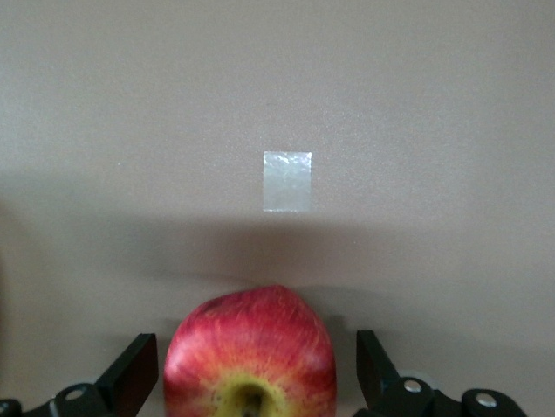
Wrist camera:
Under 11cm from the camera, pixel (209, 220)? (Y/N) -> N
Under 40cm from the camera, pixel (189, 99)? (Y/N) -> Y
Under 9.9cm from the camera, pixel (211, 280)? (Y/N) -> N
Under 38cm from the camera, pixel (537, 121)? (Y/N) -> Y
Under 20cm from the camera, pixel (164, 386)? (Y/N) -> Y
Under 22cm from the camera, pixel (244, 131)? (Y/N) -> Y
